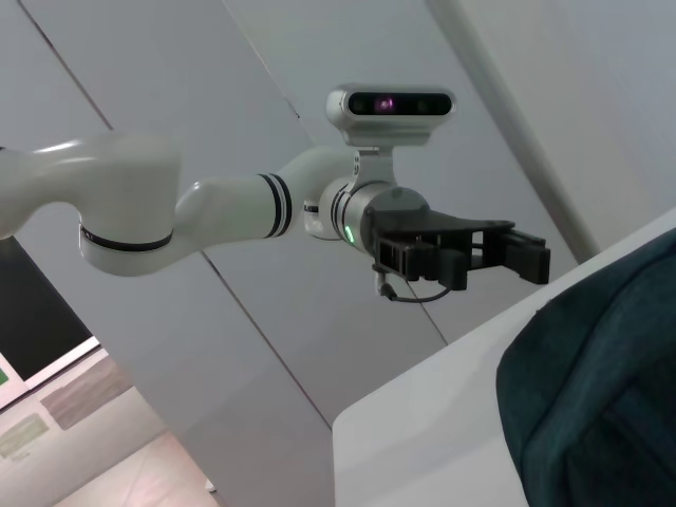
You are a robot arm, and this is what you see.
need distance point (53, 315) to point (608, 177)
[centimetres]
That's roughly 357.8 centimetres.
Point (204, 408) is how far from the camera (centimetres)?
154.7 centimetres.
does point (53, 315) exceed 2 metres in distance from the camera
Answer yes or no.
yes
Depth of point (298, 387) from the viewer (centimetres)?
Looks like 154.6 centimetres.
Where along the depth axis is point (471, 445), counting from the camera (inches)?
Roughly 24.7 inches from the viewpoint.
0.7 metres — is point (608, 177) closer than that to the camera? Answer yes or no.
no
